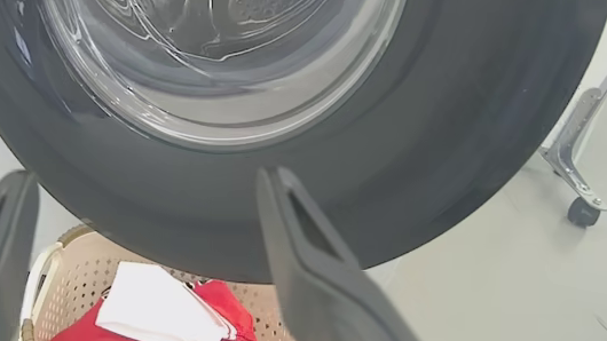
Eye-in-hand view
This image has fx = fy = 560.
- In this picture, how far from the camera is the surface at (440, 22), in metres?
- About 0.344 metres.
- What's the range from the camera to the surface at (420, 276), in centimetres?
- 95.5 centimetres, roughly.
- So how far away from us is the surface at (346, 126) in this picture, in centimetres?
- I'd estimate 38.6 centimetres.
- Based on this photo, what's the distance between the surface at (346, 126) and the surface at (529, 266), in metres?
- Just about 0.806 metres.
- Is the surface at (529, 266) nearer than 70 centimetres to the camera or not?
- No.
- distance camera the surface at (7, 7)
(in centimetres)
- The depth is 44.5 centimetres.
